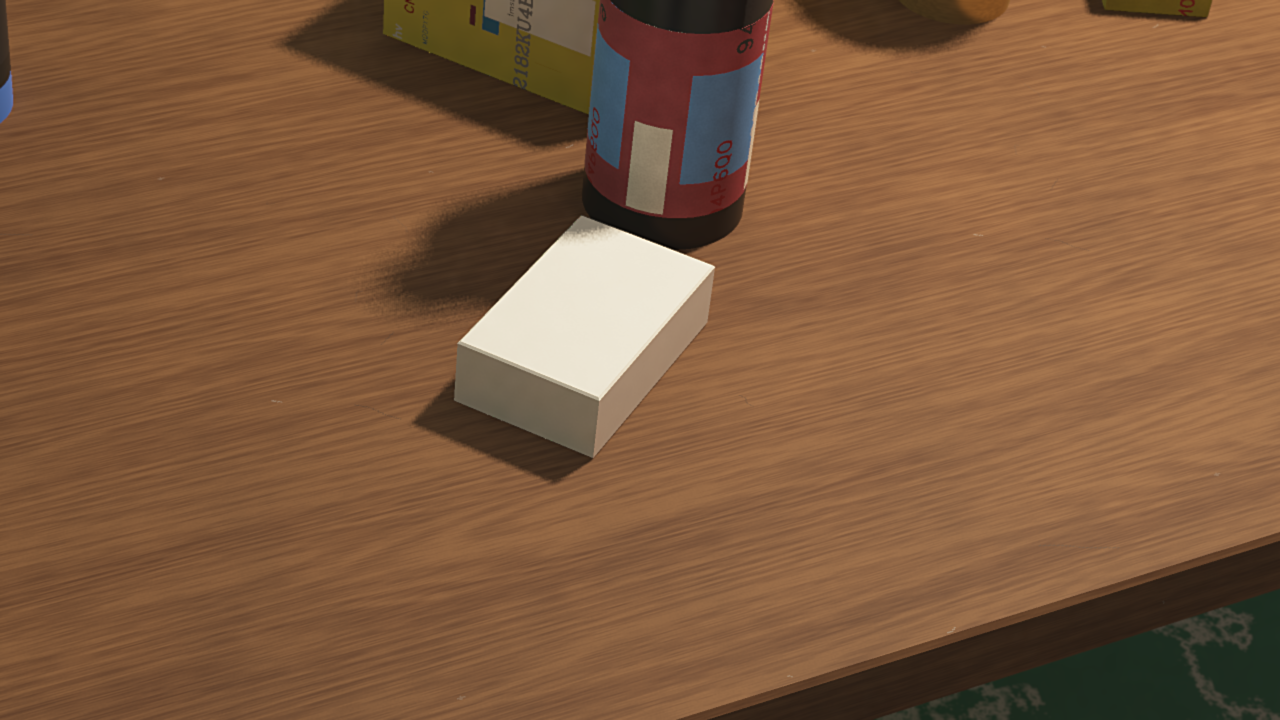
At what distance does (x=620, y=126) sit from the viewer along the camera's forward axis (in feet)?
3.047

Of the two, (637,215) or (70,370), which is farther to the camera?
(637,215)

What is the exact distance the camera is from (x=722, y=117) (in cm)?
92.2

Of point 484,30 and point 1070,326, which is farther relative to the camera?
point 484,30

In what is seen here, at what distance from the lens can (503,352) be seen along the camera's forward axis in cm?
85.6

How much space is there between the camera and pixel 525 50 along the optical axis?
1.019m

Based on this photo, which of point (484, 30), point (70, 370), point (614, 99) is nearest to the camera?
point (70, 370)

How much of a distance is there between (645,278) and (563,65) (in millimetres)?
152

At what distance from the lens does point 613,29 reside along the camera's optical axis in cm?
91.0

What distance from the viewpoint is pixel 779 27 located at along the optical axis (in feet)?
3.567

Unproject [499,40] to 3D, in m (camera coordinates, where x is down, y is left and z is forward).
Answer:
(-0.130, 0.057, 1.023)

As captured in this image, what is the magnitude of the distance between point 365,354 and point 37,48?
0.233 m

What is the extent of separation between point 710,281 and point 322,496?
6.59 inches

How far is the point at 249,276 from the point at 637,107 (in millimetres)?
154

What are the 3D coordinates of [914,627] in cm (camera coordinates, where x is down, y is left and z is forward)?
(8.6, -8.8, 81.0)

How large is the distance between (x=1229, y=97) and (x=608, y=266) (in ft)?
1.076

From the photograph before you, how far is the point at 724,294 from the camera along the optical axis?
937 mm

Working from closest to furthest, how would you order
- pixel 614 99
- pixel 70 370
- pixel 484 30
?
pixel 70 370 → pixel 614 99 → pixel 484 30

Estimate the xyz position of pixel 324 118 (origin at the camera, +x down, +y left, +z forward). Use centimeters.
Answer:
(-9.6, 12.6, 100.2)

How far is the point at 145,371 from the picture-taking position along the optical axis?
87.3cm

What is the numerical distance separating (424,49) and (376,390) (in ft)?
0.721

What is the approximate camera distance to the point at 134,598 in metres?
0.788
